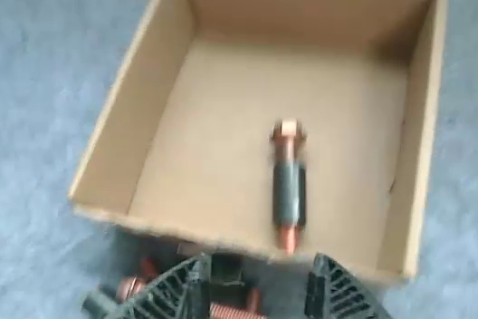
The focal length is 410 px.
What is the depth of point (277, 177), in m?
0.218
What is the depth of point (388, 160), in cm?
22.8
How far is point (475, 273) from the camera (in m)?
0.202
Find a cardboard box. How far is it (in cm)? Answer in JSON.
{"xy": [233, 54], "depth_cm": 26.9}
